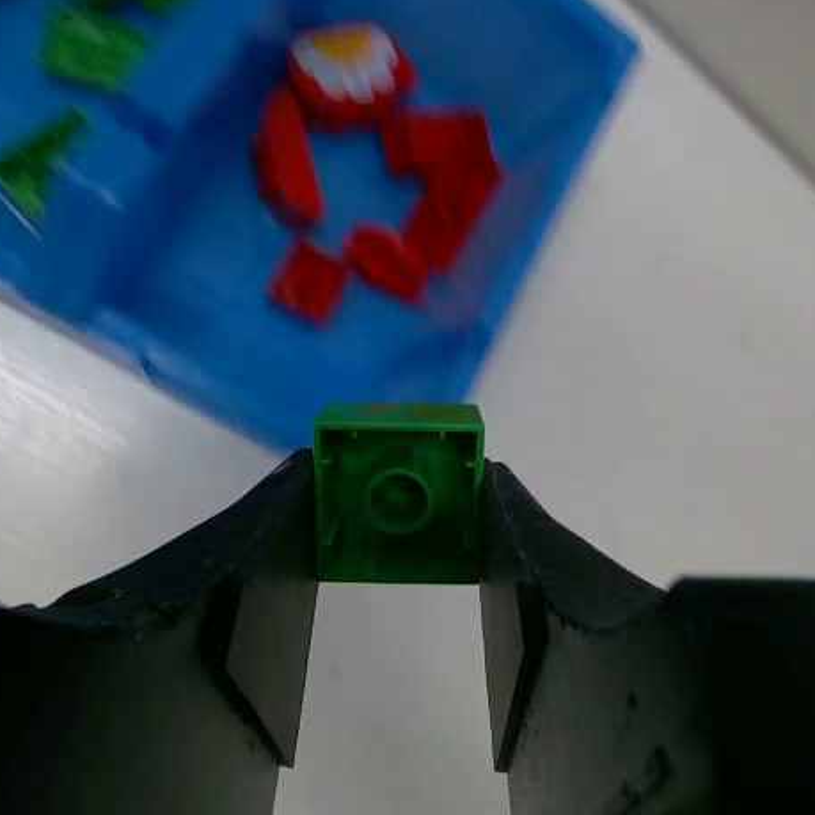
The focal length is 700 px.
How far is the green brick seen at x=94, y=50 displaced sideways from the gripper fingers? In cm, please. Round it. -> left by 15 centimetres
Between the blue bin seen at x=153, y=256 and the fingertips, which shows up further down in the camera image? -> the fingertips
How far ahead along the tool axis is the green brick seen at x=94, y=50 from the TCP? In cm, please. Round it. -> 25 centimetres
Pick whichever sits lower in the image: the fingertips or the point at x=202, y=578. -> the point at x=202, y=578
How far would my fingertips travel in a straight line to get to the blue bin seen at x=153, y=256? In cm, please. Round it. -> 24 centimetres
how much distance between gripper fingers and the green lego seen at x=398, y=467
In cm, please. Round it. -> 2 centimetres
